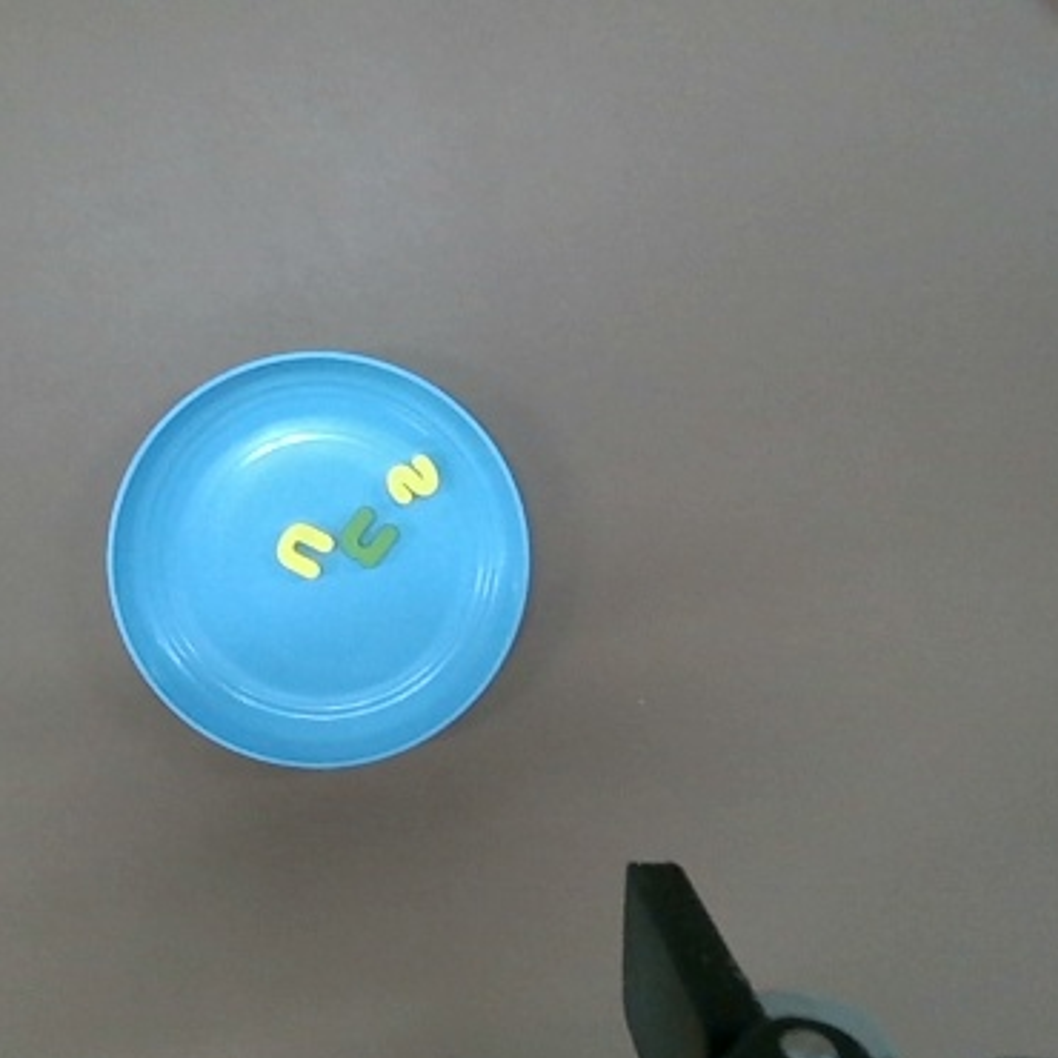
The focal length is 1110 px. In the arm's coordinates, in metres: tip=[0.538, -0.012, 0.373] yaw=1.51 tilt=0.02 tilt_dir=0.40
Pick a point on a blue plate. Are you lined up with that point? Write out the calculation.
Blue plate: at (315, 527)
Spot straight below the gripper: (345, 514)
Gap right in the picture ≈ -0.015 m
Gap up in the picture ≈ -0.006 m
Picture right, in the arm's axes = (cos(yaw), sin(yaw)) = (cos(1.51), sin(1.51)) = (0.061, 0.998)
Picture up, in the arm's axes = (-sin(yaw), cos(yaw)) = (-0.998, 0.061)
Move = gap right × picture right + gap up × picture up = -0.015 × (0.061, 0.998) + (-0.006) × (-0.998, 0.061) = (0.005, -0.015) m
Goal = tip + move = (0.538, -0.012) + (0.005, -0.015) = (0.543, -0.027) m
Length of the move = √(0.005² + (-0.015)²) = 0.016 m
Lined up (within 0.02 m)? 0.016 < 0.02, so yes
